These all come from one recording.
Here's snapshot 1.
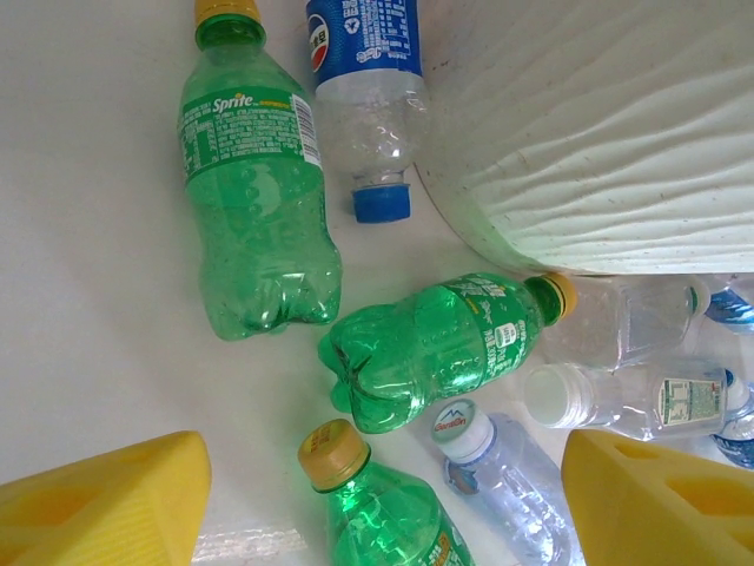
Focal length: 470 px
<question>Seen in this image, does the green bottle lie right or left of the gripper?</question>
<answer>left</answer>
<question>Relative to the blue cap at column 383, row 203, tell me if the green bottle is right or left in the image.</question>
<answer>left</answer>
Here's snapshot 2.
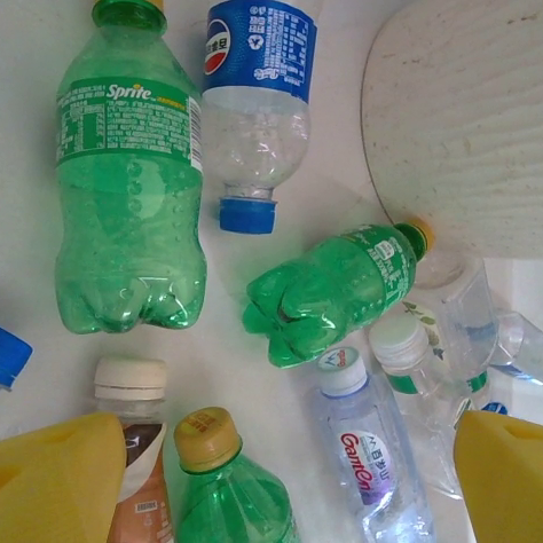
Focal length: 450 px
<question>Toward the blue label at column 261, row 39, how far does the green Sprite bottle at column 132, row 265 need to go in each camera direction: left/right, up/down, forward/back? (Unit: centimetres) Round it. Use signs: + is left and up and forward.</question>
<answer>-5, 11, 4</answer>
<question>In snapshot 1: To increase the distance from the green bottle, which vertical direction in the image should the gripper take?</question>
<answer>down</answer>
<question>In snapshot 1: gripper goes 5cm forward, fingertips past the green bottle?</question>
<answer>No</answer>
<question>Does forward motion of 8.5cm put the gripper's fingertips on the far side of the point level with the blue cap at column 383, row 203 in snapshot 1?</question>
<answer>No</answer>
